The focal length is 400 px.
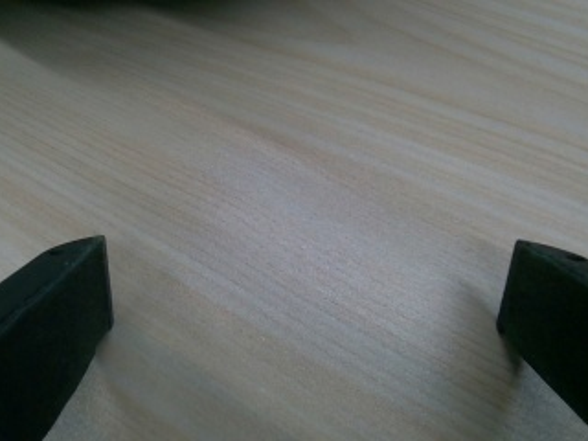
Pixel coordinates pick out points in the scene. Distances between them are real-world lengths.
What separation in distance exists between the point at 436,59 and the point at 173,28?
95 millimetres

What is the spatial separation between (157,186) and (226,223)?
0.024 m

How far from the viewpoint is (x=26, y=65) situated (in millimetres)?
132

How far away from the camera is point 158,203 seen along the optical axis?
0.369ft

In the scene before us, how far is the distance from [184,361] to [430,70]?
4.78 inches

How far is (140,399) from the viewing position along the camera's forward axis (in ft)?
0.297

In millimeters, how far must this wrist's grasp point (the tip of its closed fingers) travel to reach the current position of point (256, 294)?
19

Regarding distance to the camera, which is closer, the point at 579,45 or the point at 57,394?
the point at 57,394

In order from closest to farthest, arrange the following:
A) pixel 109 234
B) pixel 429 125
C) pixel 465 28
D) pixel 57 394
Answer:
pixel 57 394
pixel 109 234
pixel 429 125
pixel 465 28

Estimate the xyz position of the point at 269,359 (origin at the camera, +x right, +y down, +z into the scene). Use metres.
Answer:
(-0.006, 0.034, 0.096)

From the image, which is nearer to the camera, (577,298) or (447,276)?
(577,298)

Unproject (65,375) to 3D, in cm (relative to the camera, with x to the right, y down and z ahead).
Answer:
(-3.9, 2.7, 6.5)

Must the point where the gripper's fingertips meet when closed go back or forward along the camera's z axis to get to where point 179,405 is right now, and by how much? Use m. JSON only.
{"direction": "back", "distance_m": 0.022}

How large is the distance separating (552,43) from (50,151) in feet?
0.575

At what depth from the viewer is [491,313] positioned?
0.105m

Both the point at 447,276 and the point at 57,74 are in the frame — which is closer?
the point at 447,276

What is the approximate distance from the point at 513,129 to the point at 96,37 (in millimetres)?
147

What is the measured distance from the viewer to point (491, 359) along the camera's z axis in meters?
0.100

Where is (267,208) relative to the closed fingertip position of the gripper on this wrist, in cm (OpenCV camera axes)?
(-0.8, -1.0, 0.1)

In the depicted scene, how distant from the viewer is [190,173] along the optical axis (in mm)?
117

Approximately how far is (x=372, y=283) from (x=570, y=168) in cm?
7.3

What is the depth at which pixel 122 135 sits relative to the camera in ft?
0.399

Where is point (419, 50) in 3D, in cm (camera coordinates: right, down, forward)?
(4.4, -6.0, 14.4)

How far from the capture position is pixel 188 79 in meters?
0.133

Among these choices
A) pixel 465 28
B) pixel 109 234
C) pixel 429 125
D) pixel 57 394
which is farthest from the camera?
pixel 465 28

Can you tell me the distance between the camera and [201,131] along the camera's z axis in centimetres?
12.4

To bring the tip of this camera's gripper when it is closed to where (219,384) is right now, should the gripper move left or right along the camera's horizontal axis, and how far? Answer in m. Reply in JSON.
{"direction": "left", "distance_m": 0.018}
